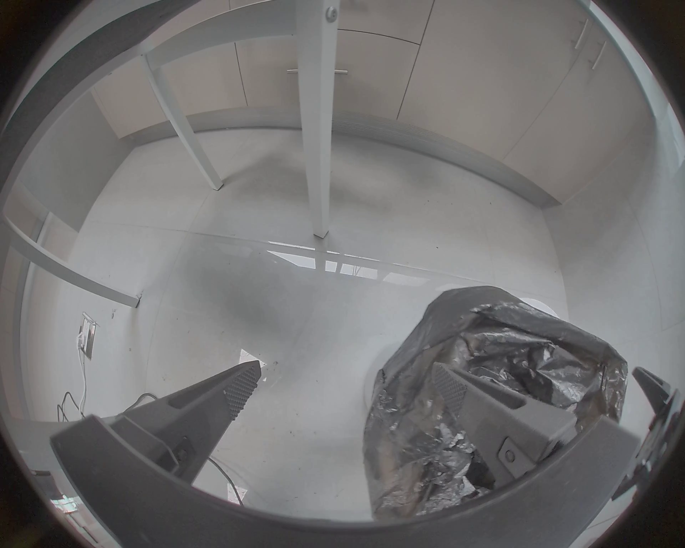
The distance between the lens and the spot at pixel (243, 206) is 41 cm.
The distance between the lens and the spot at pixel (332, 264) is 38 cm.
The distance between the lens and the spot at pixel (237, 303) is 33 cm.
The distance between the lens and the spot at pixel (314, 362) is 31 cm.
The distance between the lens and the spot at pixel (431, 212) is 46 cm.
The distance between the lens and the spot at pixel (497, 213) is 50 cm.
